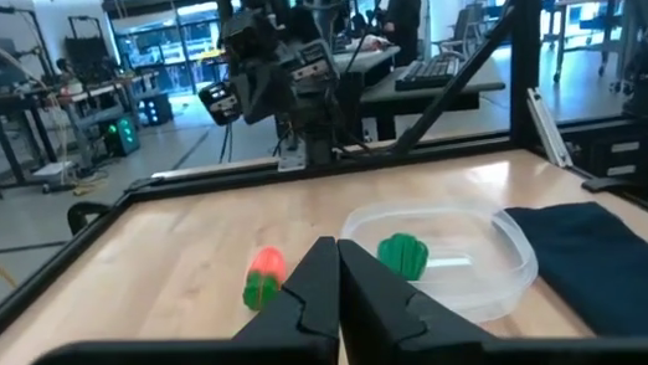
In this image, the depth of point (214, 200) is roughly 69.3 cm.
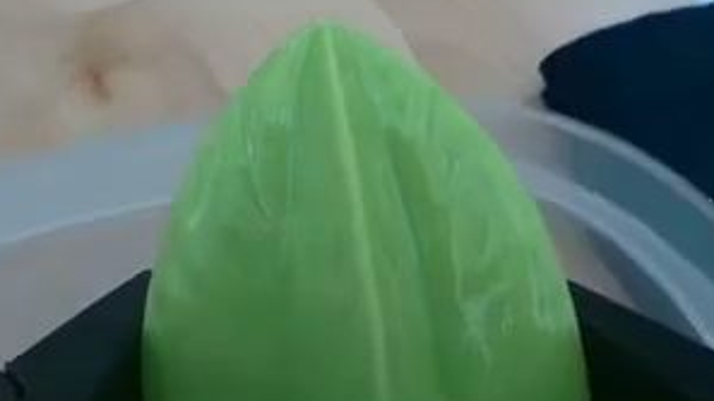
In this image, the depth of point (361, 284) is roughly 9.1 cm.
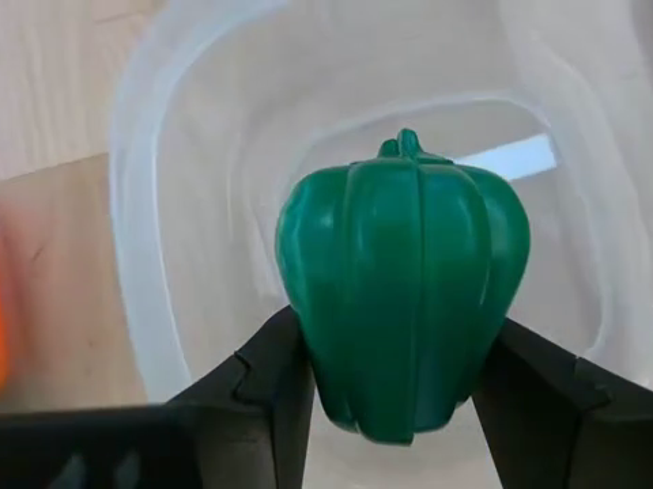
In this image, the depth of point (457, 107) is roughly 15.0 cm.
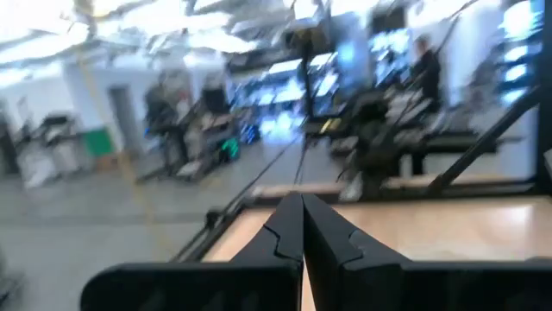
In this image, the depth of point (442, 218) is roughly 58.7 cm.
